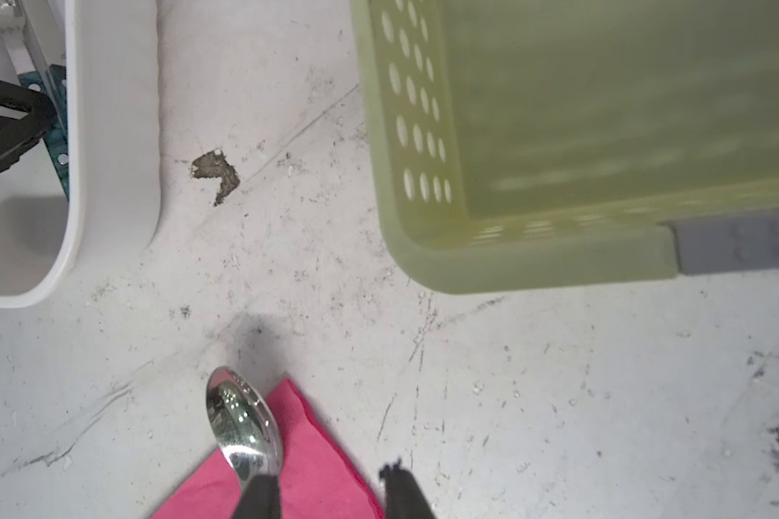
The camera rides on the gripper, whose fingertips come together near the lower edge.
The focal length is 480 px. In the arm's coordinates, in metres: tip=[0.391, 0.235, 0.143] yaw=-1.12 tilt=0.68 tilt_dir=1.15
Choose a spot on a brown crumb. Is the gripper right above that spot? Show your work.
Brown crumb: at (220, 169)
Where the gripper would land: (453, 356)
Gap right in the picture ≈ -0.120 m
Gap up in the picture ≈ 0.081 m
Picture right, in the arm's axes = (cos(yaw), sin(yaw)) = (cos(-1.12), sin(-1.12)) = (0.436, -0.900)
Picture up, in the arm's axes = (-sin(yaw), cos(yaw)) = (0.900, 0.436)
Move = gap right × picture right + gap up × picture up = -0.120 × (0.436, -0.900) + 0.081 × (0.900, 0.436) = (0.021, 0.143) m
Target = tip + move = (0.391, 0.235) + (0.021, 0.143) = (0.412, 0.378) m
Distance to move = √(0.021² + 0.143²) = 0.145 m
Lined up (within 0.02 m)? 0.145 ≥ 0.02, so no
